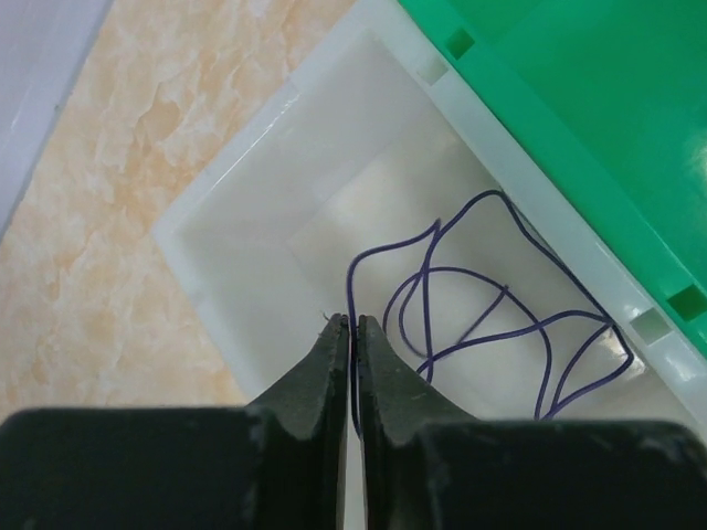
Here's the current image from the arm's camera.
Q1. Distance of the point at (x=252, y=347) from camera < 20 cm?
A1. Yes.

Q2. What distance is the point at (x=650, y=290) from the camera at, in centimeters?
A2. Roughly 11.5 cm.

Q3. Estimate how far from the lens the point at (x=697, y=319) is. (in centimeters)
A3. Roughly 11.1 cm.

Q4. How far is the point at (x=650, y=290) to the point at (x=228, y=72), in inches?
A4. Roughly 9.2 in.

